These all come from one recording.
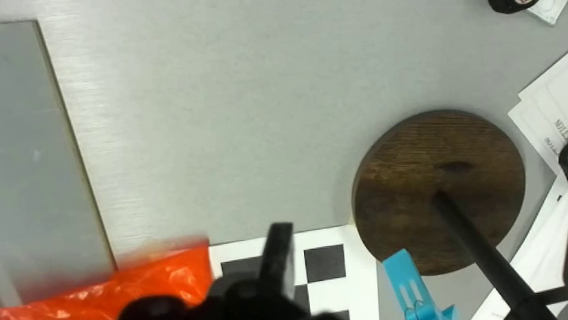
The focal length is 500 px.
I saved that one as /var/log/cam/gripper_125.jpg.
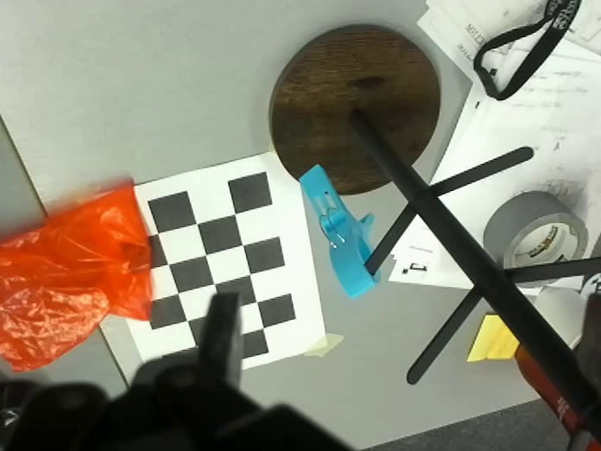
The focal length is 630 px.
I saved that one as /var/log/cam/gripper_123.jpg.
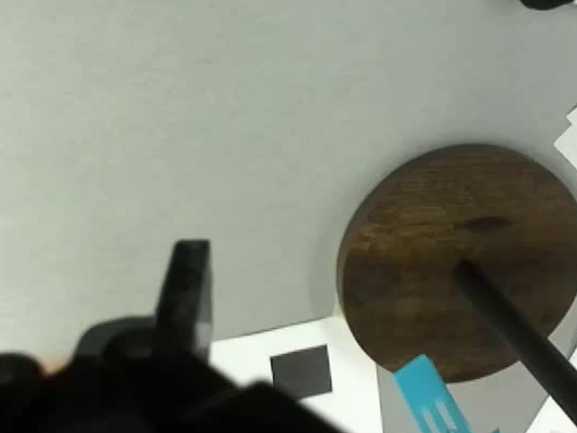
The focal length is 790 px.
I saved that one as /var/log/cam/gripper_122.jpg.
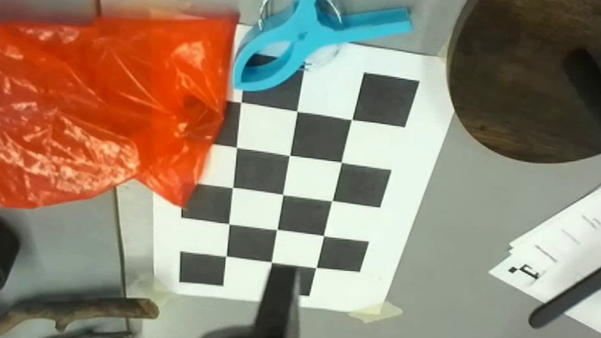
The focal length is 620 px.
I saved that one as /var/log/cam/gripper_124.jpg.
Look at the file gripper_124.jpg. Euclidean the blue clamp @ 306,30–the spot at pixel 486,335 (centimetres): 38.0
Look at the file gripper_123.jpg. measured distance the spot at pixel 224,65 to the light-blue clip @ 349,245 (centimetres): 20.8
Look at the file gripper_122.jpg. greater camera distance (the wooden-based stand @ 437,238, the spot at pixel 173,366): wooden-based stand @ 437,238
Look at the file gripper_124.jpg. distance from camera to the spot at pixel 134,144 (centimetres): 44.9
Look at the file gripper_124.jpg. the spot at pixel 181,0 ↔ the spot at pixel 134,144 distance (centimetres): 11.0
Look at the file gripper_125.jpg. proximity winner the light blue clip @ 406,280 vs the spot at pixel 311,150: light blue clip @ 406,280
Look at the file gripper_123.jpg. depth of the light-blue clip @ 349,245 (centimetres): 48.1
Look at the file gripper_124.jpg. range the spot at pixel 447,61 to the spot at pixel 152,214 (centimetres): 26.9
